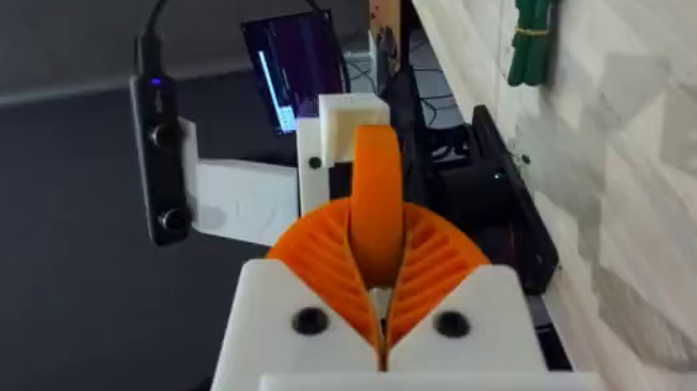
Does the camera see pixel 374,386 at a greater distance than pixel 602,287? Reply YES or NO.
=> NO
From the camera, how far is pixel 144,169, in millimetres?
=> 348
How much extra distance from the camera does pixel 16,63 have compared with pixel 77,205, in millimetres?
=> 740
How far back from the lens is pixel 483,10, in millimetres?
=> 482
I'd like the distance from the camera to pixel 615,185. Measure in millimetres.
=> 297
